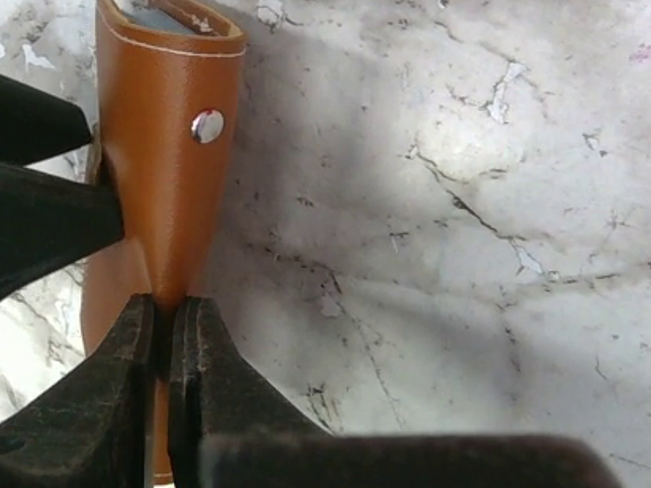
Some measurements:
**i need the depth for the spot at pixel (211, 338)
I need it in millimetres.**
It's roughly 113 mm from the lens.

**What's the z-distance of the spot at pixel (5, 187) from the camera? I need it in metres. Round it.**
0.13 m or so.

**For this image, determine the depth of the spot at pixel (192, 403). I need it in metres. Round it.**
0.09 m from the camera.

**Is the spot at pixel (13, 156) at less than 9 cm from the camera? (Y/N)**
N.

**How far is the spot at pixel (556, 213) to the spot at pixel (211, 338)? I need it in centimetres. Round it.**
Straight line: 7 cm.

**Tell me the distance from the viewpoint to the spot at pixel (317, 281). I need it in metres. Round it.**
That's 0.18 m.

